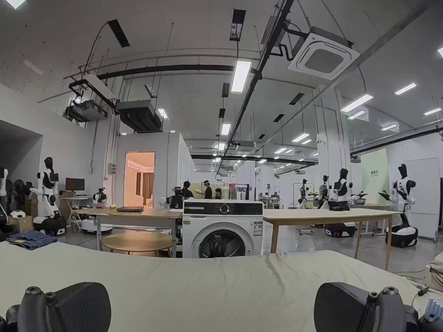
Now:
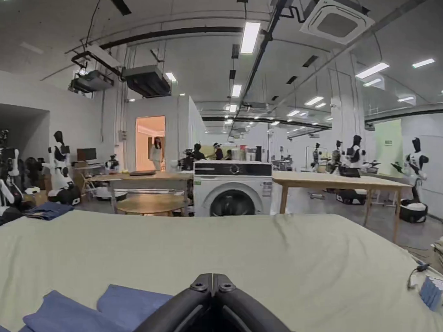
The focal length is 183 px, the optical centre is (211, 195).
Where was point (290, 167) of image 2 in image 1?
[277, 204]
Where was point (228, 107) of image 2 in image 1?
[216, 145]
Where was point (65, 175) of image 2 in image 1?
[52, 203]
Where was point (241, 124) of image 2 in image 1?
[229, 162]
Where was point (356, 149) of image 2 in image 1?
[343, 182]
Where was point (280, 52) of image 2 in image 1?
[269, 90]
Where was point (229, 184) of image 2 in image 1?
[219, 223]
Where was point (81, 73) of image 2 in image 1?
[77, 102]
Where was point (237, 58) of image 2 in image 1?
[227, 96]
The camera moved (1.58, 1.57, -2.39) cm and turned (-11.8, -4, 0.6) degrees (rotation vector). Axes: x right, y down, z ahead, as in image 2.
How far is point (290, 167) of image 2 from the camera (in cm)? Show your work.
Same point in image 1: (277, 204)
Lens distortion: too large to triangulate
Depth ~ 717.5 cm
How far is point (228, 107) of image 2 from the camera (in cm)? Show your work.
Same point in image 1: (216, 145)
Lens distortion: too large to triangulate
Depth ~ 788.3 cm
